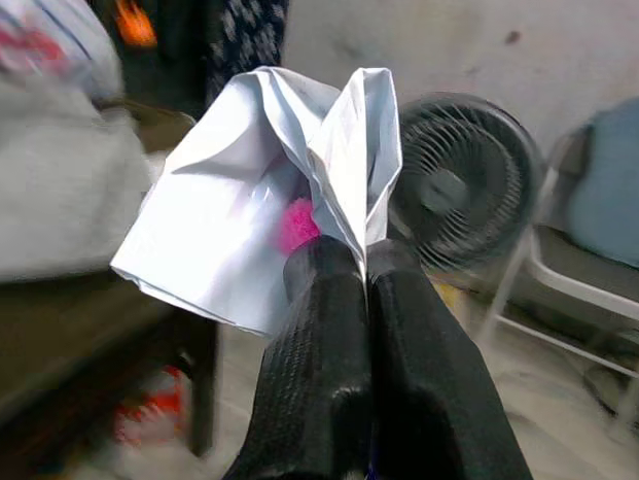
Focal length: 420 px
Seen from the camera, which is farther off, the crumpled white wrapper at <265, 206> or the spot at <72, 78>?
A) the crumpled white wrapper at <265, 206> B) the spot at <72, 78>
B

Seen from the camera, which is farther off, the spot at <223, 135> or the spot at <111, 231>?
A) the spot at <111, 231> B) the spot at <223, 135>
A

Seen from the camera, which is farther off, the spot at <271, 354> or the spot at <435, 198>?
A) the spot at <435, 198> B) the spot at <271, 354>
A

